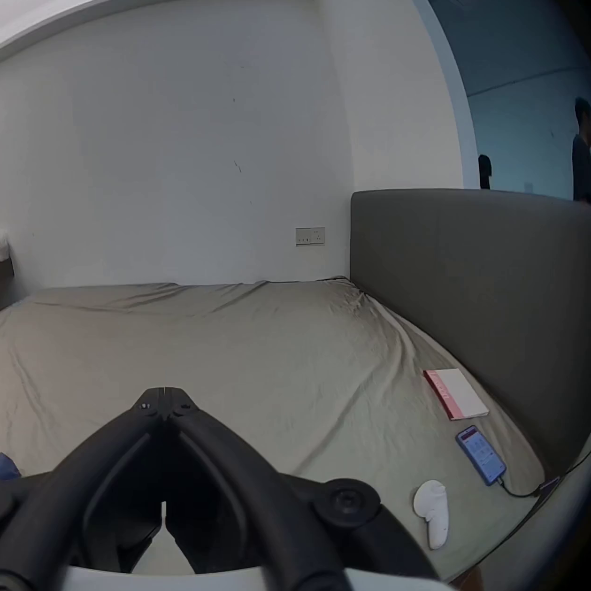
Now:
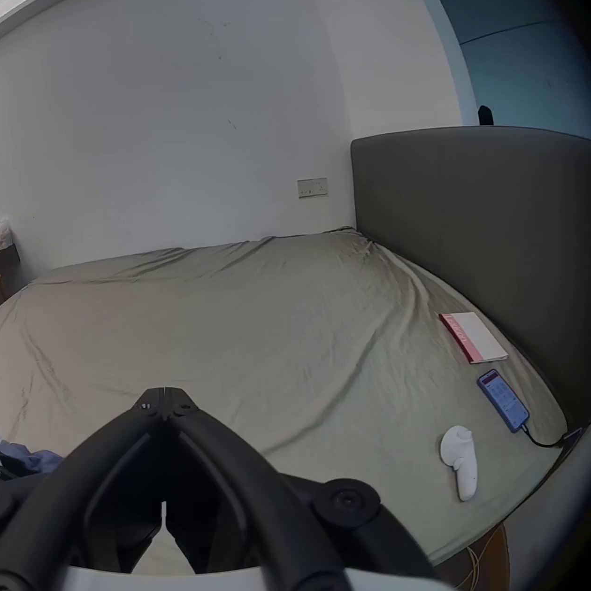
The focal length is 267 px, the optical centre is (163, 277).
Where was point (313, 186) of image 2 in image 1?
[310, 235]
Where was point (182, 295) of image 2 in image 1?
[173, 334]
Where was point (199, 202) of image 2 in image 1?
[198, 240]
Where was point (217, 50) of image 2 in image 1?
[232, 92]
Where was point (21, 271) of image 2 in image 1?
[14, 286]
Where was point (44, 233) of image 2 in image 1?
[41, 251]
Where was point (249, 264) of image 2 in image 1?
[242, 307]
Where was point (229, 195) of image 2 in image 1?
[228, 236]
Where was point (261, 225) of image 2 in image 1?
[256, 268]
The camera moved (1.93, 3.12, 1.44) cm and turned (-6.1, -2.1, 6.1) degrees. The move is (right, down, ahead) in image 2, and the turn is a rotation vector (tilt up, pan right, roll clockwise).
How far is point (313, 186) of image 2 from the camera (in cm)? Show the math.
Same point in image 1: (310, 235)
Lens distortion: too large to triangulate
Depth by eye ≈ 125.6 cm
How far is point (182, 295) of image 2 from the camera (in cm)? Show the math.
Same point in image 1: (173, 334)
Lens distortion: small
With the camera's turn undone = (173, 334) rotated by (6.1, 2.1, -6.1) degrees = (187, 303)
Parallax in y = 303 - 295 = 8 px, too small to triangulate
Depth by eye ≈ 96.1 cm
